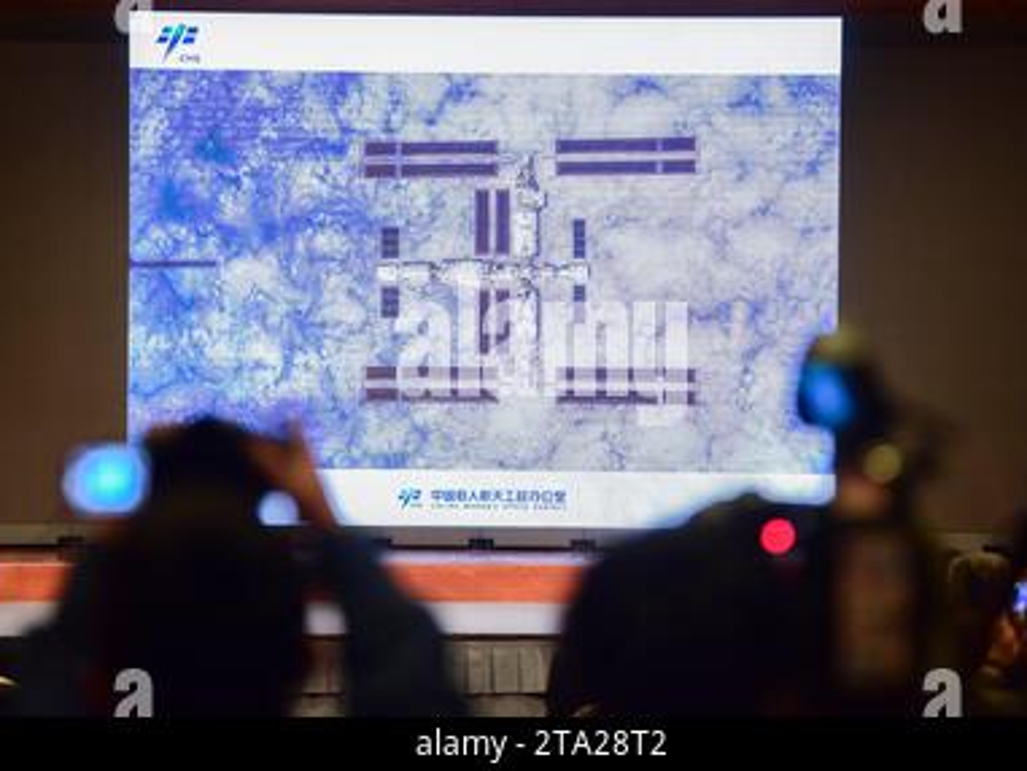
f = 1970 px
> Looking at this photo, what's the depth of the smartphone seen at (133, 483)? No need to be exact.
About 134 centimeters
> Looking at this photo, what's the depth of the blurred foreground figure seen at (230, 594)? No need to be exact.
About 127 centimeters
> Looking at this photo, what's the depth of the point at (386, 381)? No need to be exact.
About 157 centimeters
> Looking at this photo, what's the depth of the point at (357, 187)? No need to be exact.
About 161 centimeters
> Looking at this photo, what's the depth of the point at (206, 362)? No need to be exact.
About 156 centimeters
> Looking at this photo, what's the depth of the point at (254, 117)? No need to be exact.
About 162 centimeters
